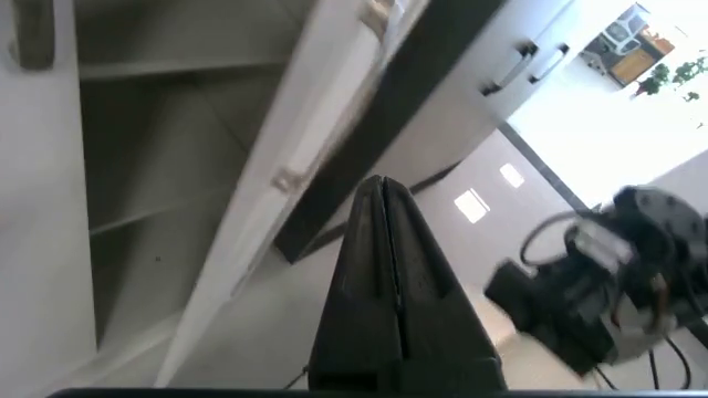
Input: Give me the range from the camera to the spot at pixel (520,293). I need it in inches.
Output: 13.0 in
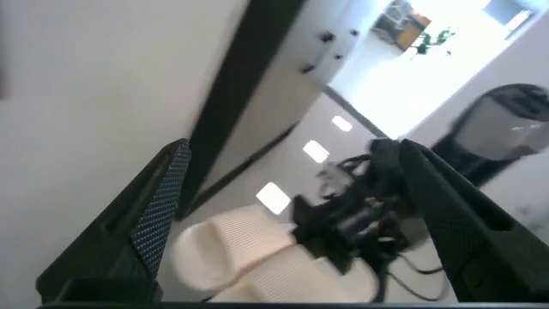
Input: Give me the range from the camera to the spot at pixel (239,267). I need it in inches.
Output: 12.2 in
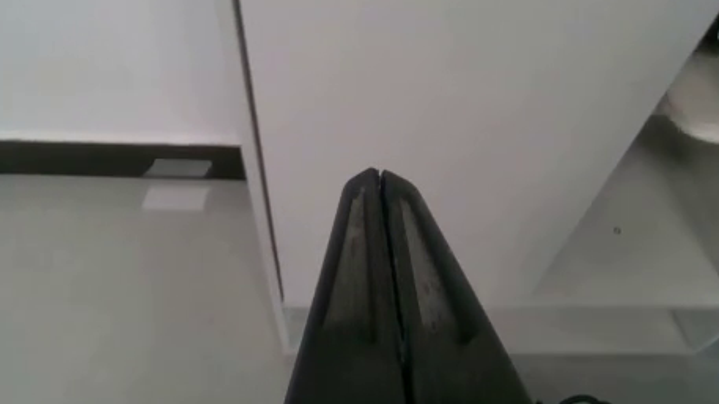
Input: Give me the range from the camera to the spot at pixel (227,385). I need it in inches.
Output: 20.4 in
